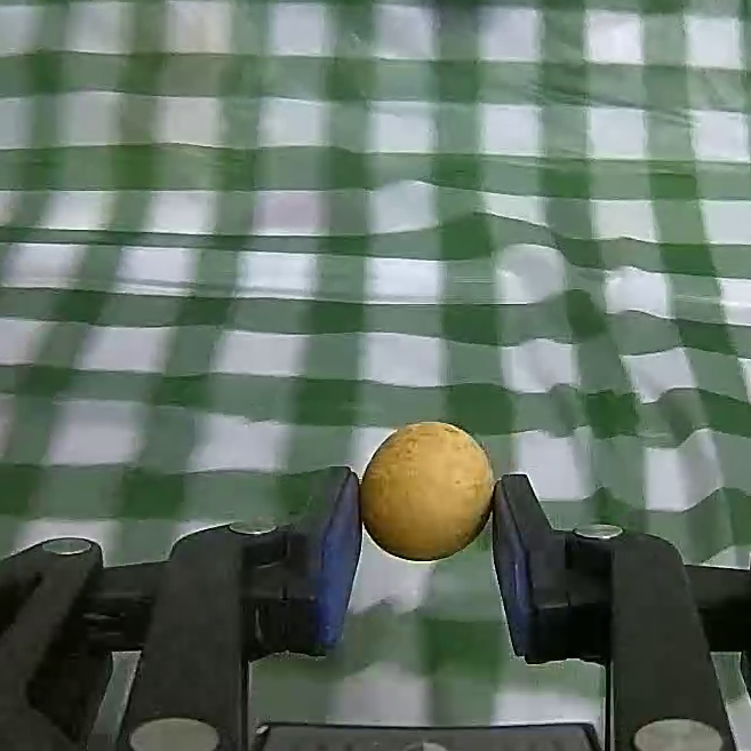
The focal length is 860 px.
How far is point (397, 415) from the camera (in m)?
0.332
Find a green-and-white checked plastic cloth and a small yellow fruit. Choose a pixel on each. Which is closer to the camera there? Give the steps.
Green-and-white checked plastic cloth: pixel (673, 34), depth ≈ 46.8 cm
Small yellow fruit: pixel (425, 488), depth ≈ 12.9 cm
Comparison: 12.9 < 46.8
Closer to the camera: small yellow fruit
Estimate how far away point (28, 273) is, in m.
0.392
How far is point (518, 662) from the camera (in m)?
0.239
